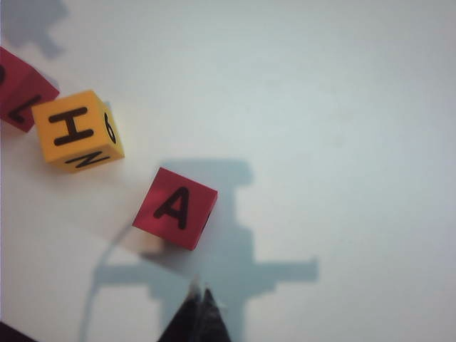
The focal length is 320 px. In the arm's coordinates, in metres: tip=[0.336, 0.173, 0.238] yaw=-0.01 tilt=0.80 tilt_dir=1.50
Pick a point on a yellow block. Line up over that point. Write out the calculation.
Yellow block: pixel (77, 130)
Going straight down, the gripper lands at: (211, 266)
Gap right in the picture ≈ -0.111 m
Gap up in the picture ≈ 0.107 m
Picture right, in the arm's axes = (cos(yaw), sin(yaw)) = (cos(-0.01), sin(-0.01)) = (1.000, -0.010)
Picture up, in the arm's axes = (-sin(yaw), cos(yaw)) = (0.010, 1.000)
Move = gap right × picture right + gap up × picture up = -0.111 × (1.000, -0.010) + 0.107 × (0.010, 1.000) = (-0.110, 0.108) m
New position = tip + move = (0.336, 0.173) + (-0.110, 0.108) = (0.226, 0.281) m
Distance to move = √((-0.110)² + 0.108²) = 0.154 m
Lined up before the move (within 0.02 m)? 0.154 ≥ 0.02, so no
